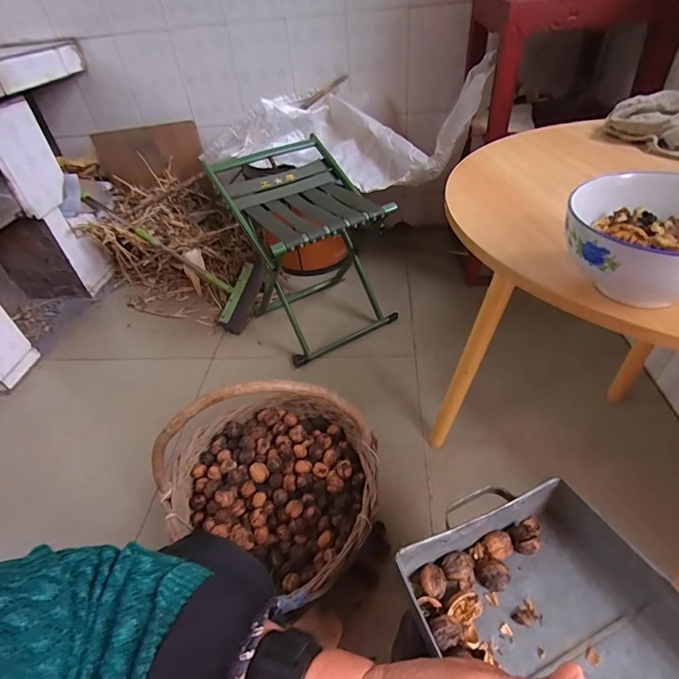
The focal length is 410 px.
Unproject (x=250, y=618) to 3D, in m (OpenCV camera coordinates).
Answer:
(-0.057, 0.178, 0.264)

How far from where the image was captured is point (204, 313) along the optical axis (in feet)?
4.88

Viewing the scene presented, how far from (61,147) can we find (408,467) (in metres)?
1.95

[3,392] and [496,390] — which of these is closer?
[496,390]

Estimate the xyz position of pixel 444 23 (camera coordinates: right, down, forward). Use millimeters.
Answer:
(344, -1038, 1360)

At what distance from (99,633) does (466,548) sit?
16.43 inches

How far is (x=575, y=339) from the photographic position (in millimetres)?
1063

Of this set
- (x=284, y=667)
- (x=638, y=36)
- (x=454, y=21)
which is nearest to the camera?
(x=284, y=667)

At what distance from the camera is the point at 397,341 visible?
1258 millimetres

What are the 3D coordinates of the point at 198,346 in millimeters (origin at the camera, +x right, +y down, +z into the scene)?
(-455, 24, 1335)

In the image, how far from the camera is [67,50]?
4.603 ft

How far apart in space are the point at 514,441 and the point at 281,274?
1.02 metres

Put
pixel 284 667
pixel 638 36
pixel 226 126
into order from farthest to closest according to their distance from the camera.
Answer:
pixel 226 126
pixel 638 36
pixel 284 667

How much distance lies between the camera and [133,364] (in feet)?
4.34

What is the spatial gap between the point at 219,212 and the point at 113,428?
37.49 inches

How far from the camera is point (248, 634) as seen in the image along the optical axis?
0.26 meters

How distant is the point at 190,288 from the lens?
1.61m

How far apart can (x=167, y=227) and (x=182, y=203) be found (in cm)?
16.6

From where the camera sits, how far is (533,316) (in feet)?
3.63

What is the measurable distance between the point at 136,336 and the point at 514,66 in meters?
1.38

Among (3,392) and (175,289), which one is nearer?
(3,392)

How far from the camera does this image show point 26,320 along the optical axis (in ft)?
5.16

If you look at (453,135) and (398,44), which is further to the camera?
(398,44)
